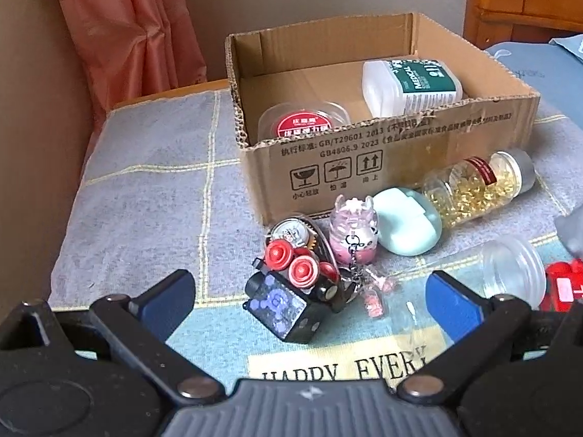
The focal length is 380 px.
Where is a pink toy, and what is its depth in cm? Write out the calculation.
Pixel: (353, 220)
Endpoints: (329, 229), (377, 230)
Size in pixels = √((377 - 329)² + (230 - 229)²) = 48 px
Real size ≈ 3.0 cm
Depth = focal length · real size / size in pixels = 380 · 3.0 / 48 = 23.8 cm
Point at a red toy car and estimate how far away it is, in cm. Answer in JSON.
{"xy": [573, 280], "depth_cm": 19.7}
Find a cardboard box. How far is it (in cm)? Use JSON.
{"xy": [316, 60], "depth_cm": 46.5}
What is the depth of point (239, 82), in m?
0.442
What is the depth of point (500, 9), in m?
0.748
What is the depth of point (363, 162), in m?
0.269
